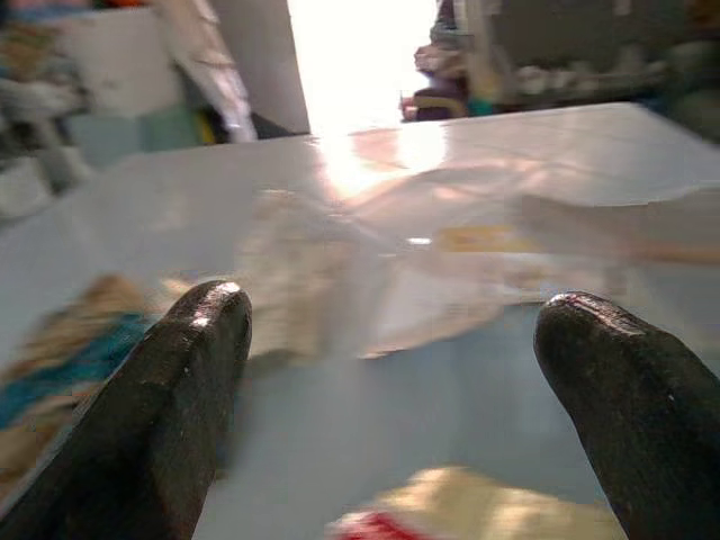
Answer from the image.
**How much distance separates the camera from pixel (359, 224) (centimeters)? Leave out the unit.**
39.2

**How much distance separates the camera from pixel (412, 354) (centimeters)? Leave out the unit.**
23.4

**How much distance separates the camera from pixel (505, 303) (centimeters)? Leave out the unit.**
24.7

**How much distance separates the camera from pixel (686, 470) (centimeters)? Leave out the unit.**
6.2

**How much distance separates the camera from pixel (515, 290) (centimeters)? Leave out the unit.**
25.3

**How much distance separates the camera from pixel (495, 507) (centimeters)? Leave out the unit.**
15.5

